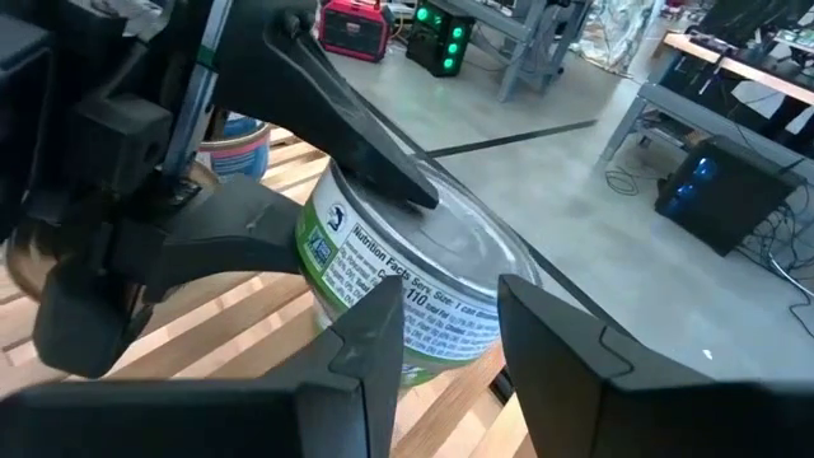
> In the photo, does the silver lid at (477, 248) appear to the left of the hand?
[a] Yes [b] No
b
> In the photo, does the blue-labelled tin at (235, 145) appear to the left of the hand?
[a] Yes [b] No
a
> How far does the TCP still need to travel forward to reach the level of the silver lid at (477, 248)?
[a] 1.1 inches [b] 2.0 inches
a
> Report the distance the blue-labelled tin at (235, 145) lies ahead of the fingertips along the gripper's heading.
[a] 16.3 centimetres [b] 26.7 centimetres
a
